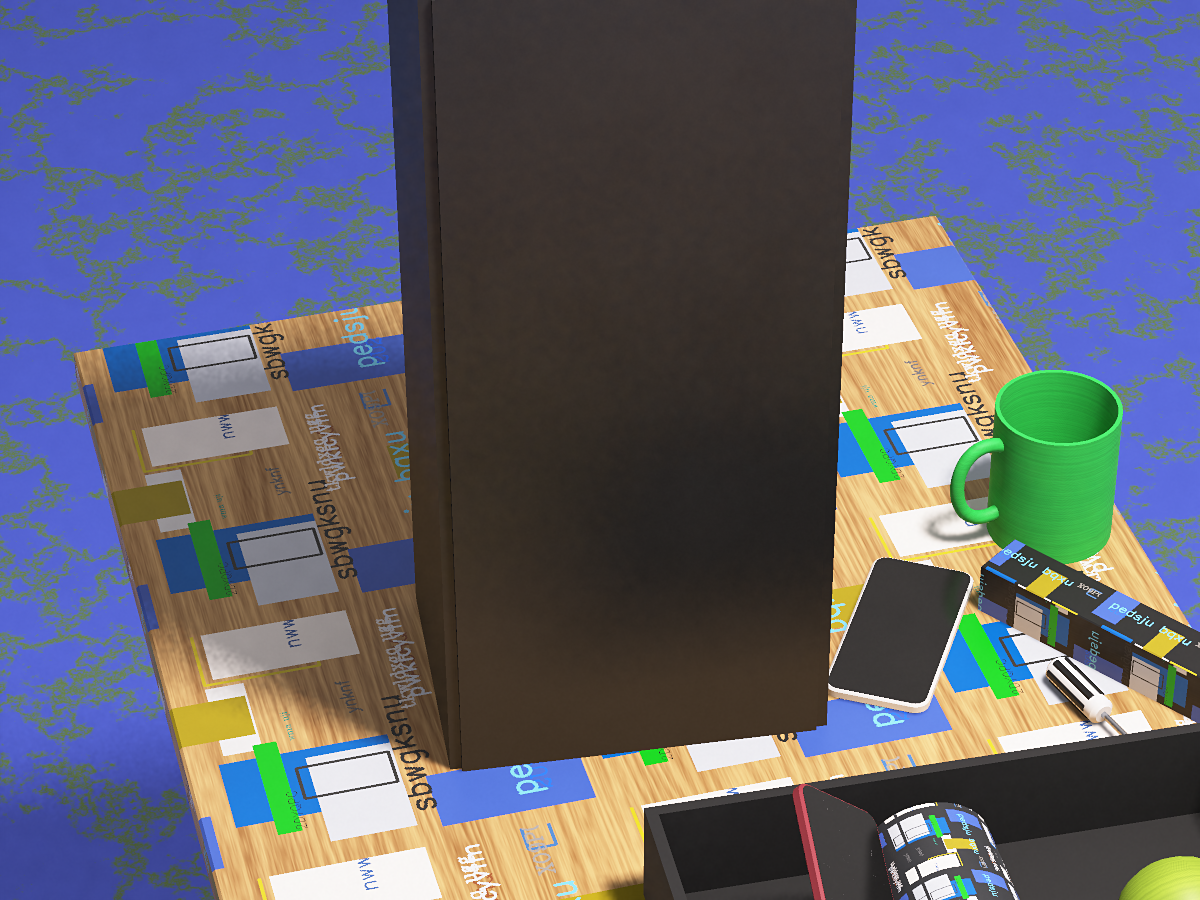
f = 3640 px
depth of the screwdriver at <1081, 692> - 2.4m
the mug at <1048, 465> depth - 2.5m
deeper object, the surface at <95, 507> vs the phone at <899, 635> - the surface at <95, 507>
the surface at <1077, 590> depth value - 2.5m
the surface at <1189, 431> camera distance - 4.2m
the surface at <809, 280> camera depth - 2.2m
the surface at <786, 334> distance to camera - 2.2m
